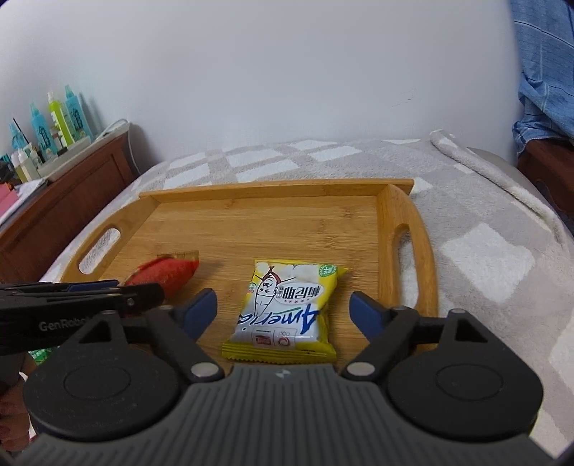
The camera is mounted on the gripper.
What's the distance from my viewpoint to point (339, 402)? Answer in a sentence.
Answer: The camera sees point (339, 402) at a depth of 4.6 centimetres.
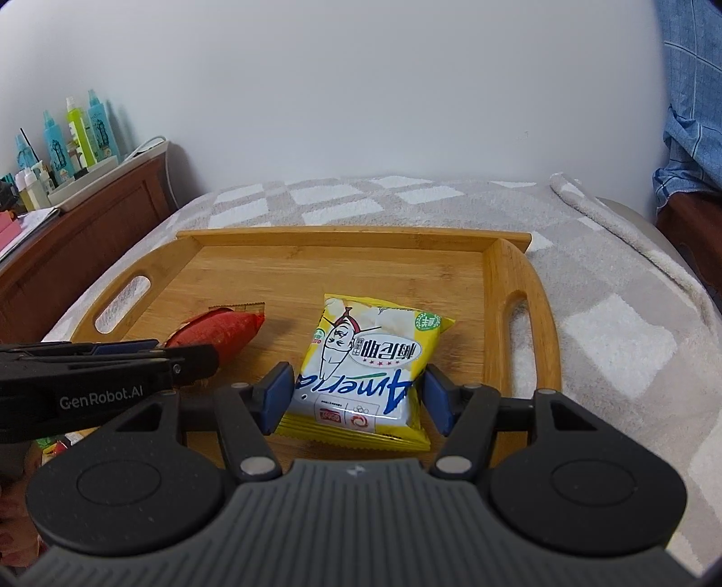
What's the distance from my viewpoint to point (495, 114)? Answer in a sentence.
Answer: The camera sees point (495, 114) at a depth of 44.6 centimetres.
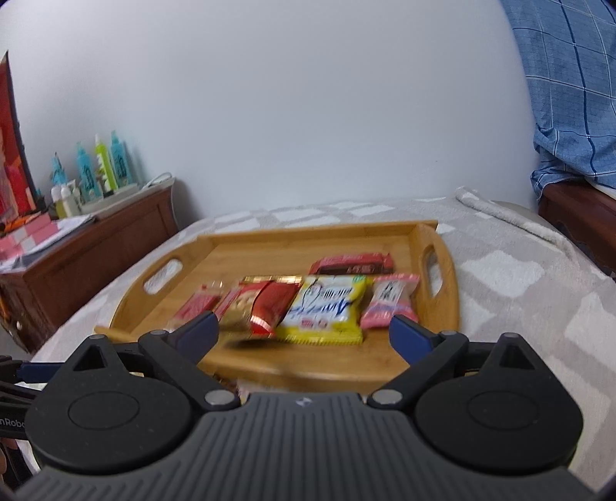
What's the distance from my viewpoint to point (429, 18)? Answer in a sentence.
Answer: The camera sees point (429, 18) at a depth of 43.7 centimetres.
